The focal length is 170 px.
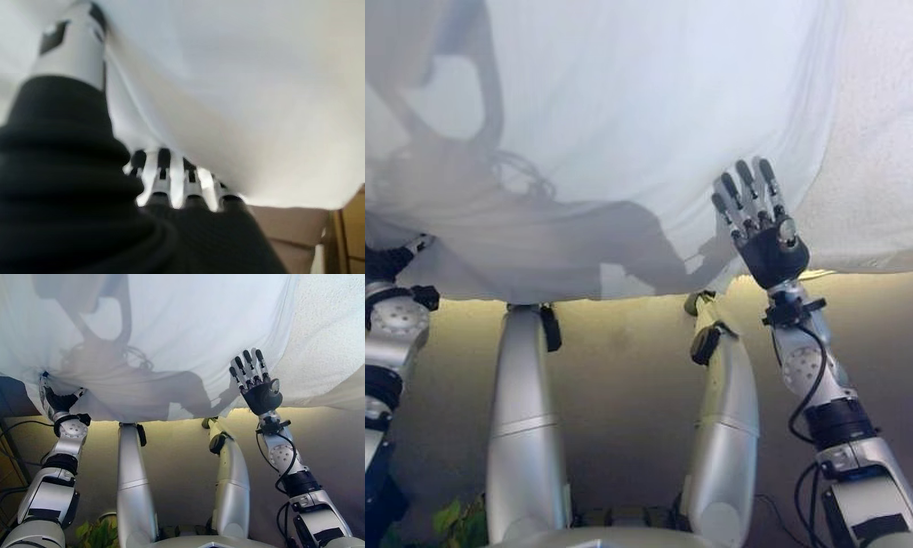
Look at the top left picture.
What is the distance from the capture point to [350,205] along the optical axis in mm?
332
